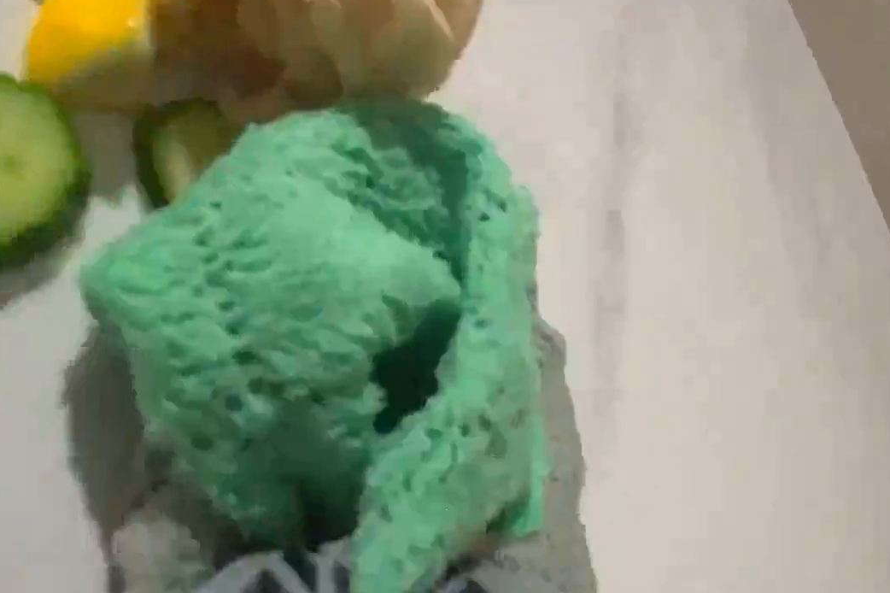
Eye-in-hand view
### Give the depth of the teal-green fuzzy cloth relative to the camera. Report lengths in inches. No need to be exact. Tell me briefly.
Looks like 4 inches.

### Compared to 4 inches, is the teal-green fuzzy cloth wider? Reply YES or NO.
NO

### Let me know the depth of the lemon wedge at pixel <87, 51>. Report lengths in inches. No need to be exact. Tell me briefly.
4 inches.

